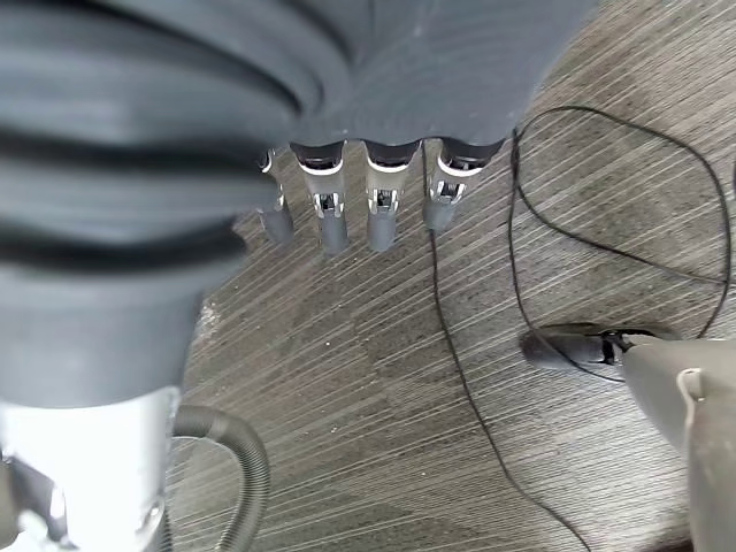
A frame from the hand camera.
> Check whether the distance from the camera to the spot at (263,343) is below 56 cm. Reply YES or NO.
NO
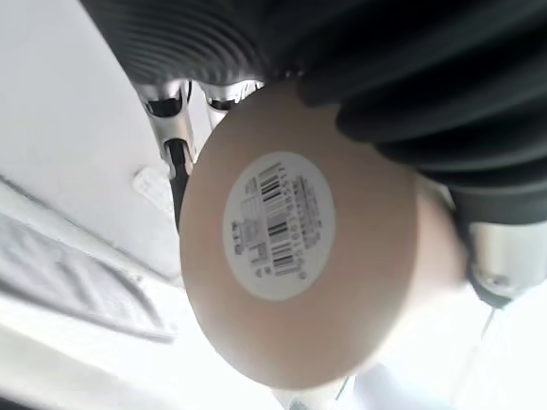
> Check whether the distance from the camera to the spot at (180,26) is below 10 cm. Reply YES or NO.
YES
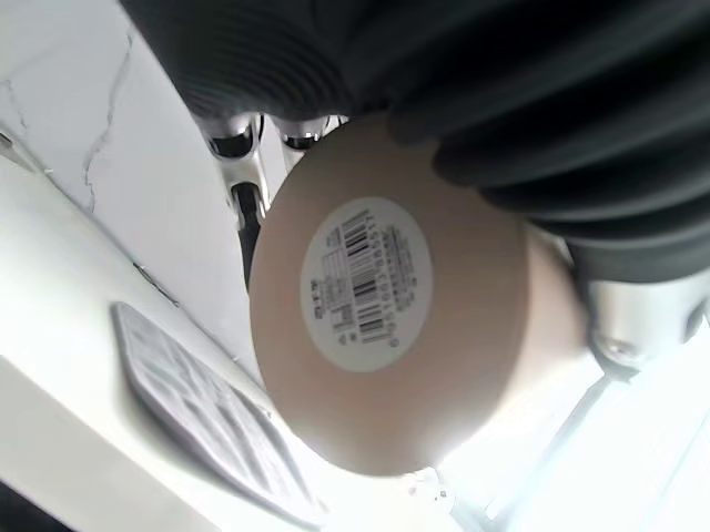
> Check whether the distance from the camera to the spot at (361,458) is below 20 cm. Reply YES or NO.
YES
